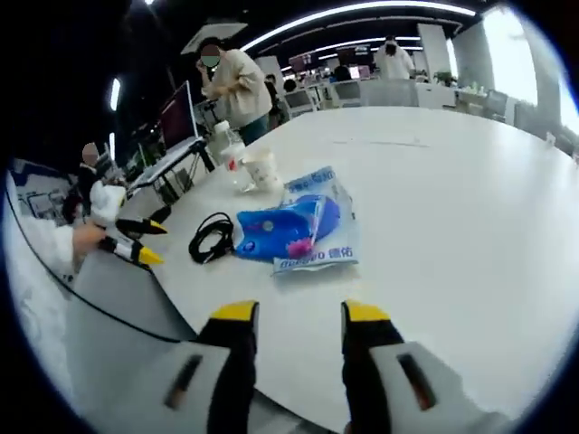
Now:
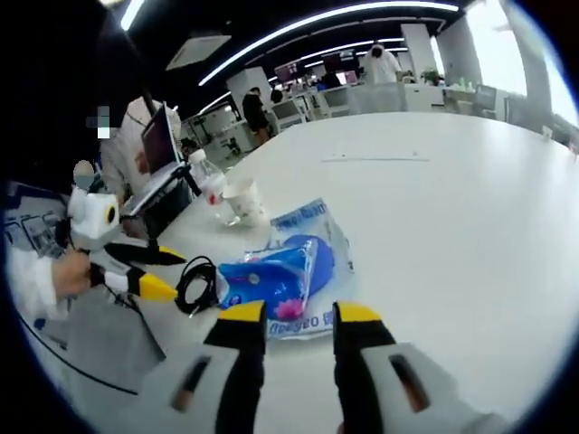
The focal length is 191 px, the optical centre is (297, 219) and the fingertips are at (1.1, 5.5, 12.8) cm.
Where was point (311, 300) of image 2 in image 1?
[318, 242]
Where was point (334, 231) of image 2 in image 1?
[340, 192]
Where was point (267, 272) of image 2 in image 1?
[280, 219]
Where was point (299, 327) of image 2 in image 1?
[308, 261]
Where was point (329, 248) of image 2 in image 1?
[336, 204]
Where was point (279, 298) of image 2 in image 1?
[290, 239]
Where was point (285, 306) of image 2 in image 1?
[296, 244]
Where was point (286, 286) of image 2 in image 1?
[298, 230]
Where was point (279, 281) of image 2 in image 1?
[291, 228]
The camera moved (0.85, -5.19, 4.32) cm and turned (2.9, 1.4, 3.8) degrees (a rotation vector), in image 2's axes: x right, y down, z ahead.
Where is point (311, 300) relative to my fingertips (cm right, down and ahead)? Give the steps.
Same point in image 1: (318, 242)
Lens distortion: too large to triangulate
Estimated depth ≈ 21.1 cm
Right of the camera ≈ 1.6 cm
Down from the camera ≈ 9.6 cm
From the fingertips = (right, down, depth) - fingertips = (1.6, 9.6, 21.1) - (1.1, 5.5, 12.8) = (0.5, 4.1, 8.3) cm
Is that point where the fingertips would close? no
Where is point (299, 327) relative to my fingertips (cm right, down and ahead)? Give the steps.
Same point in image 1: (308, 261)
Lens distortion: too large to triangulate
Estimated depth ≈ 17.1 cm
Right of the camera ≈ 0.2 cm
Down from the camera ≈ 10.9 cm
From the fingertips = (right, down, depth) - fingertips = (0.2, 10.9, 17.1) - (1.1, 5.5, 12.8) = (-0.9, 5.4, 4.3) cm
Is that point where the fingertips would close? no
